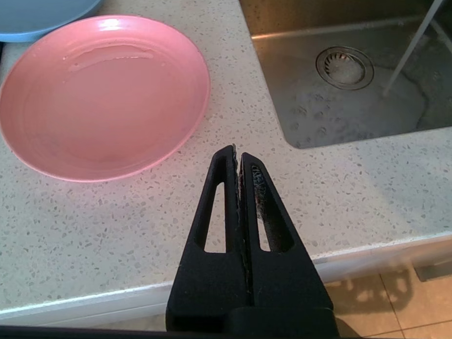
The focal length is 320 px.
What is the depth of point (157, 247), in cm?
26.1
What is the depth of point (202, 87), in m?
0.309
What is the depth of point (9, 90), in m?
0.311
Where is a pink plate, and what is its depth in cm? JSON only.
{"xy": [102, 100], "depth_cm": 33.8}
